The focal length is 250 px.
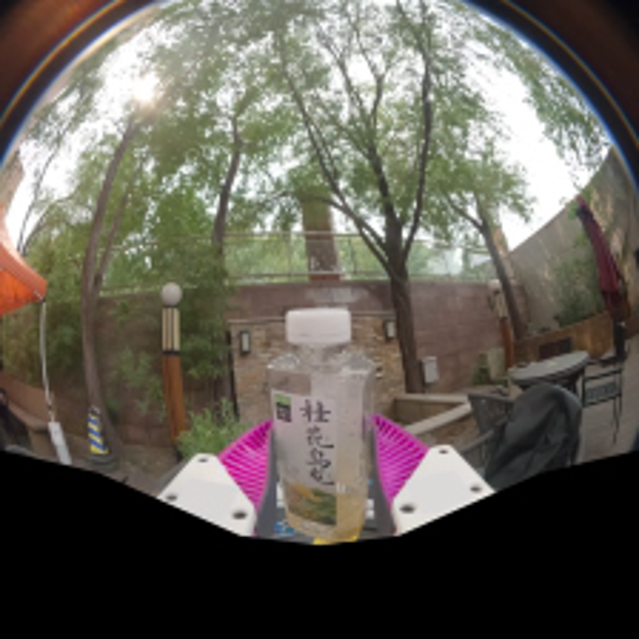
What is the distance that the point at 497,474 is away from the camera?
428 millimetres

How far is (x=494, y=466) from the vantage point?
45.3 centimetres
